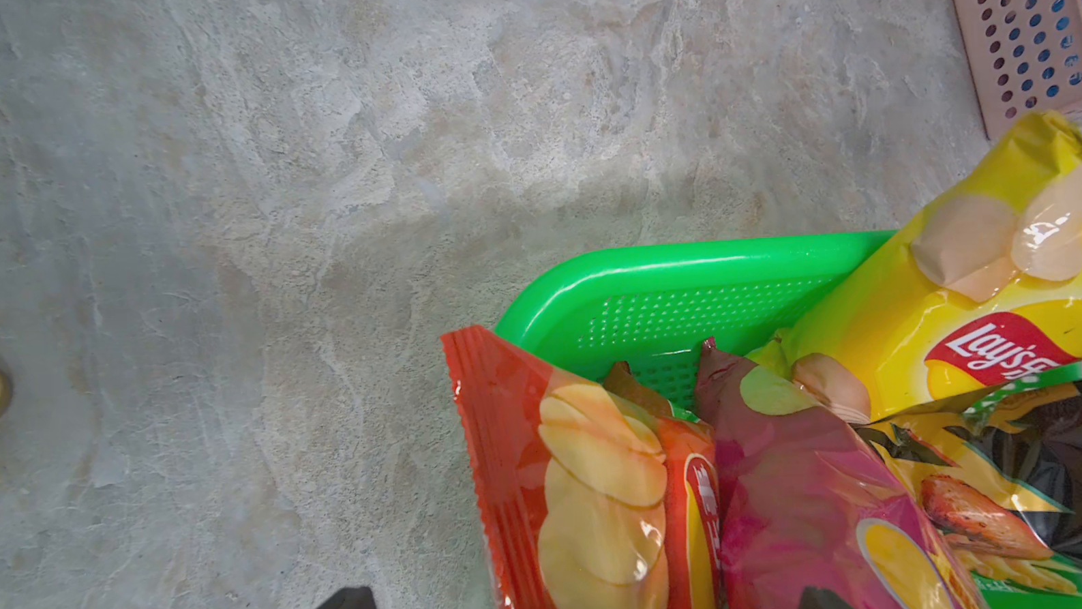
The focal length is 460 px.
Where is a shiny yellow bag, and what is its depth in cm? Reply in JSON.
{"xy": [1036, 269], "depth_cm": 18.9}
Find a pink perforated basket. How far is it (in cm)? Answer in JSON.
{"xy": [1031, 54], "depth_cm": 39.8}
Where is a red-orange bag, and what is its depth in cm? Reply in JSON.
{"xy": [595, 477], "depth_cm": 10.9}
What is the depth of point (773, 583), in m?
0.137
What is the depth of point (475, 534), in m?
0.258
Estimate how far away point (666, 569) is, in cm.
11.6
